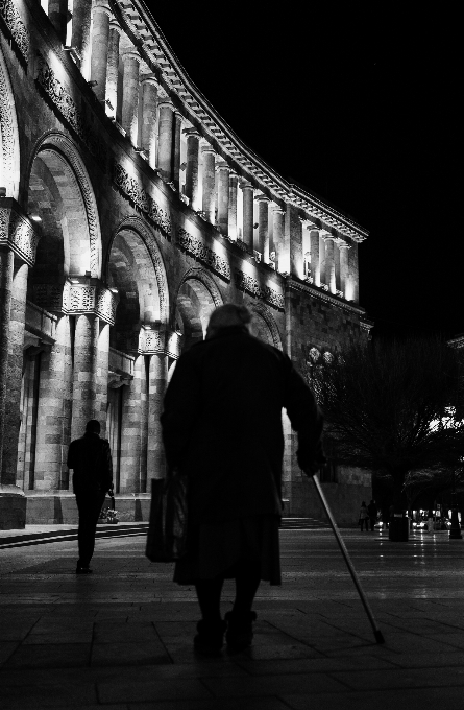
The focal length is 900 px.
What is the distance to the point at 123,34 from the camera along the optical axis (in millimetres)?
30750

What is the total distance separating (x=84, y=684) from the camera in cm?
388

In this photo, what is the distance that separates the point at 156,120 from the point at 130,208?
20.5ft

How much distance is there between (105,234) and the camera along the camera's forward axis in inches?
1043

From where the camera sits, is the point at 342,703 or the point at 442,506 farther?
the point at 442,506

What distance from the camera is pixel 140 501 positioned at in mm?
30000

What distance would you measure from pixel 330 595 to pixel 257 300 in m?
35.3

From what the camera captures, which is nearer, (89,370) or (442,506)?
(89,370)

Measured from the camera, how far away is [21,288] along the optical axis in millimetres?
19469

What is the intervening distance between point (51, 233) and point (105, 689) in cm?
2256

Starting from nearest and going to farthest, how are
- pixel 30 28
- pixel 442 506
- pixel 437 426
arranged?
pixel 30 28 → pixel 437 426 → pixel 442 506

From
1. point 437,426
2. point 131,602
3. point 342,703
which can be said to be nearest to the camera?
point 342,703

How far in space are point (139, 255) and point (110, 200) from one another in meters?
4.10

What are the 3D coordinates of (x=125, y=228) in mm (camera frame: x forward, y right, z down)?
(29031, -3440, -4097)

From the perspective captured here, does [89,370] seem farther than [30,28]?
Yes

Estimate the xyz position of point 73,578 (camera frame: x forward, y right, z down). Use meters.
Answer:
(9.46, -1.67, 2.36)

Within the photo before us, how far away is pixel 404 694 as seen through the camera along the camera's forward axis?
363cm

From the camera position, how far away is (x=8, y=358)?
61.5 ft

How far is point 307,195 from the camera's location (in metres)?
49.4

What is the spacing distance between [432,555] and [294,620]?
1154 cm

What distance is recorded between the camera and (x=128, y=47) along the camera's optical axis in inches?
1241

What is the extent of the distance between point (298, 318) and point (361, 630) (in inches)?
1628

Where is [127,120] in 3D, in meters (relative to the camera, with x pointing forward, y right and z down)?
(30.58, -3.55, -7.97)
